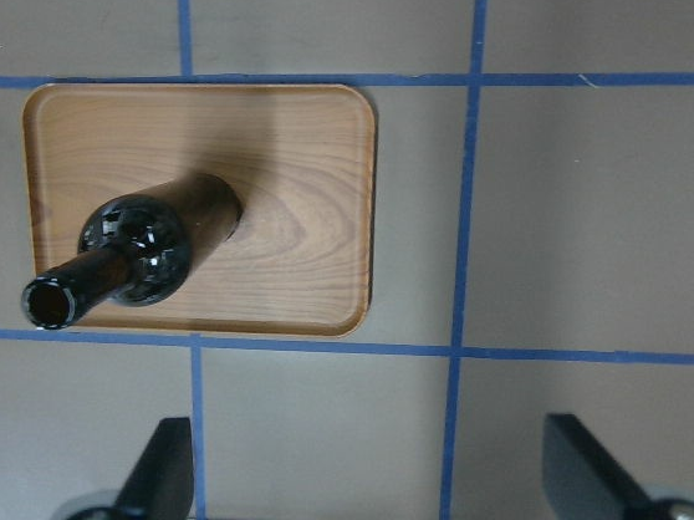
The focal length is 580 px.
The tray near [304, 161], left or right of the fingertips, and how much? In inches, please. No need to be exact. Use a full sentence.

For the fingers to line up with the tray near [304, 161], the hand should shift 1 in to the left.

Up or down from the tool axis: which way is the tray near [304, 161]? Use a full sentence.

To aim directly at the tray near [304, 161], the end effector must shift, in its own frame, up.

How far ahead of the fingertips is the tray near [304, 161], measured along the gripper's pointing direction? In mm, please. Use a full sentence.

Moving straight along its axis, the tool tip reaches the level of the tray near [304, 161] after 351 mm.

